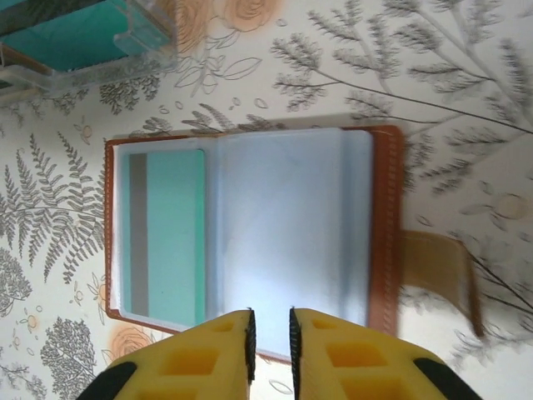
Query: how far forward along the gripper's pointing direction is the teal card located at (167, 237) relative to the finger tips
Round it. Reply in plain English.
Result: Approximately 3 inches.
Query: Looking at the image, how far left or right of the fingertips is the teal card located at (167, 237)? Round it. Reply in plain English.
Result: That's 2 inches to the left.
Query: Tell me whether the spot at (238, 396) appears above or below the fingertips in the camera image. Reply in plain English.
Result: The spot at (238, 396) appears below the fingertips in the camera image.
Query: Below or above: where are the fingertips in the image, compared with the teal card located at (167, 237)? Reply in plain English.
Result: The fingertips appear below the teal card located at (167, 237) in the image.
